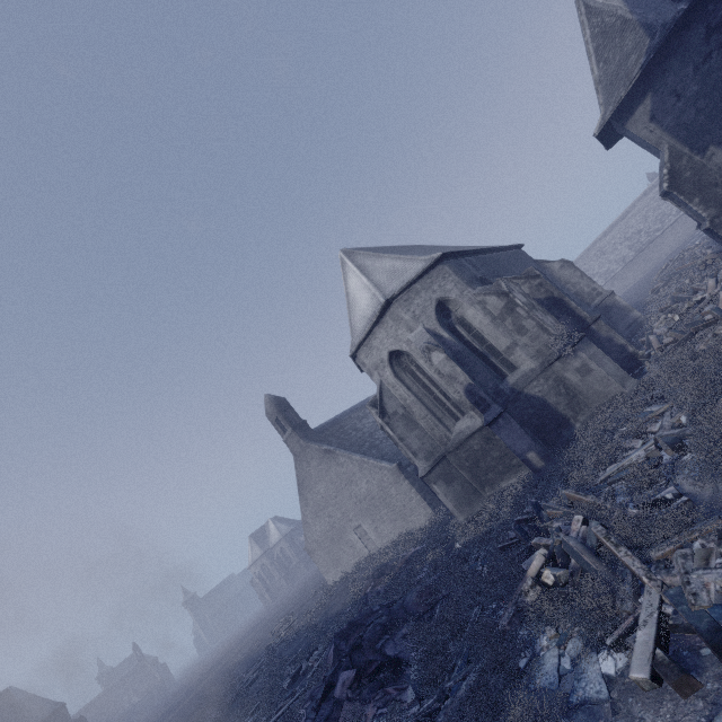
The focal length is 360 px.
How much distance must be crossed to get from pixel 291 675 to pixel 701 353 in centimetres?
1622

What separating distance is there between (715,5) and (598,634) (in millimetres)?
15699

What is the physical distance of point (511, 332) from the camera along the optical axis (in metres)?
12.4

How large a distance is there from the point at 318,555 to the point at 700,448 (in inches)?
1038

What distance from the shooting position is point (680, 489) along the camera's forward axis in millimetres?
5594

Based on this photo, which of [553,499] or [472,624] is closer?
[472,624]

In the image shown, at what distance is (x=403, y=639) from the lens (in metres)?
7.57

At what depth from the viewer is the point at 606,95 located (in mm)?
13188

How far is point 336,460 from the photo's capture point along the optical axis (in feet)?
73.7

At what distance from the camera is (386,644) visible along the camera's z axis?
779 centimetres

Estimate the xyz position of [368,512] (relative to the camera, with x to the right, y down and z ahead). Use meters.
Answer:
(0.45, 9.25, 22.02)

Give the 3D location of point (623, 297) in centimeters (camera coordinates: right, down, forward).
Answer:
(3467, -843, 4772)

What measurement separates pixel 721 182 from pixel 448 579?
602 inches

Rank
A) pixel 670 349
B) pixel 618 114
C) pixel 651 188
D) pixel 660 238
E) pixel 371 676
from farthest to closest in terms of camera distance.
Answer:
pixel 651 188 → pixel 660 238 → pixel 618 114 → pixel 670 349 → pixel 371 676

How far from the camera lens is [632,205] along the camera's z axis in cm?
5591

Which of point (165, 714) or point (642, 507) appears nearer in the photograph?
point (642, 507)

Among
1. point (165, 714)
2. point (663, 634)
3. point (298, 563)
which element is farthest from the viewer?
point (298, 563)

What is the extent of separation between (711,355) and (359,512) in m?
19.2

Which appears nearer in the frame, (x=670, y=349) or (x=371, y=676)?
(x=371, y=676)

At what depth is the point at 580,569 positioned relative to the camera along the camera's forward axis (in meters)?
5.40

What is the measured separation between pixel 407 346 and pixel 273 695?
12.3 meters

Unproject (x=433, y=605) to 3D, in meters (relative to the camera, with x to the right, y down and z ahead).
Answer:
(1.71, 5.75, 8.50)

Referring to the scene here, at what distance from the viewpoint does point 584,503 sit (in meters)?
6.78
